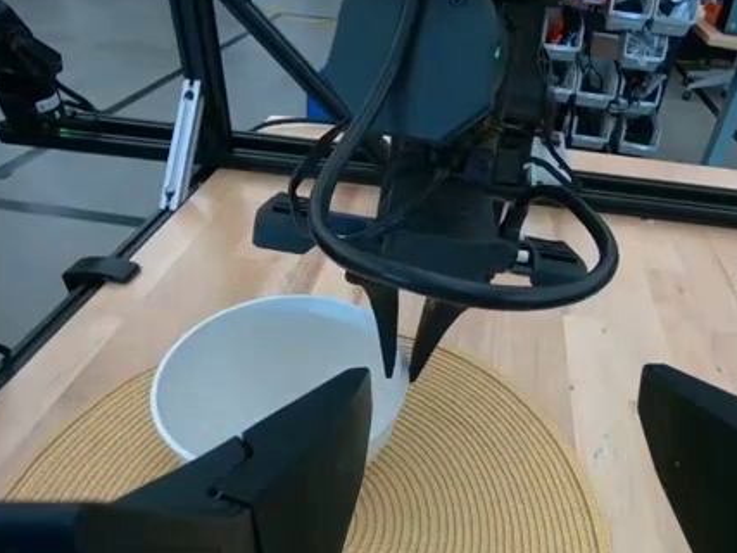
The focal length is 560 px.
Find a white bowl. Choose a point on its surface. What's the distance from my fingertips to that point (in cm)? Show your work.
Where the fingertips would meet: at (504, 387), depth ~ 10.9 cm
White bowl: at (280, 343), depth ~ 39.1 cm
Ahead = object depth - fingertip depth = 39.1 - 10.9 = 28.2 cm
Right of the fingertips ~ -12.9 cm
Down from the fingertips ~ 1.7 cm
Distance = sqrt(ahead**2 + right**2 + down**2) = sqrt(28.2**2 + (-12.9)**2 + 1.7**2) = 31.1 cm
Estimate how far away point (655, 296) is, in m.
0.553
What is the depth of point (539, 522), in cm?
35.0
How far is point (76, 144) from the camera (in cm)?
70.1
